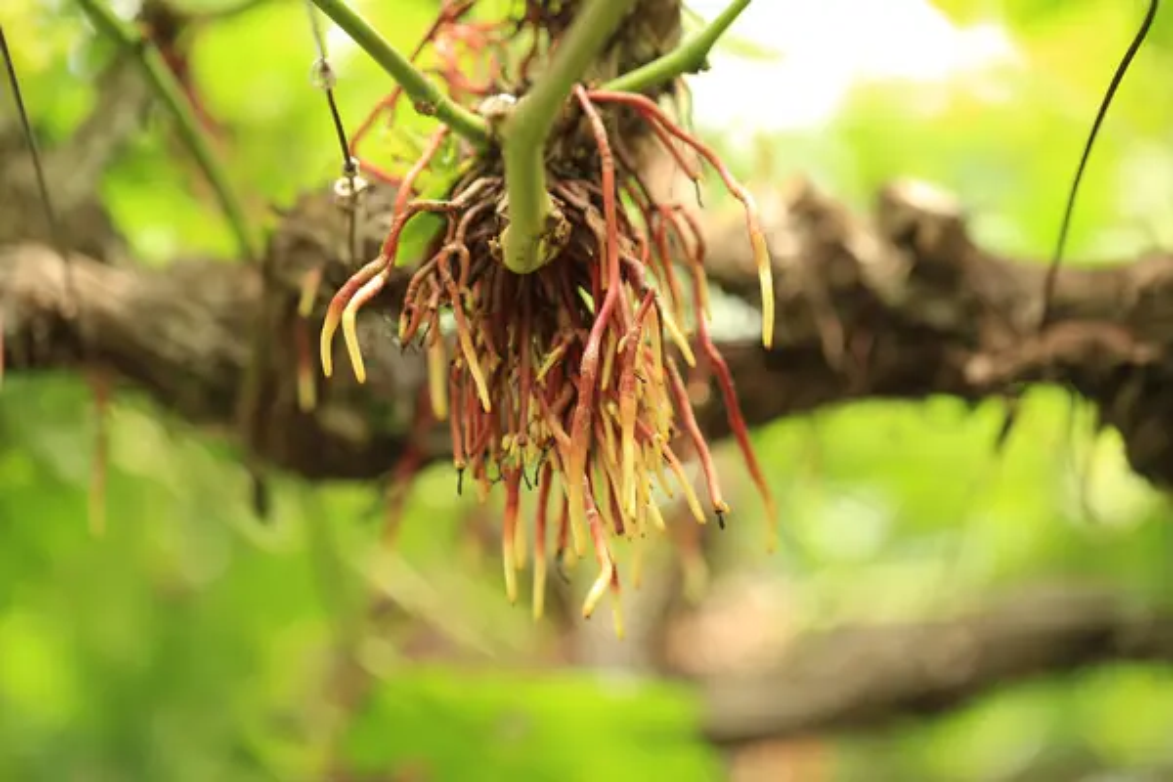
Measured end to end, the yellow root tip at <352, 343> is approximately 0.7 inches.
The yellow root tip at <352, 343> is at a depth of 17.4 inches.
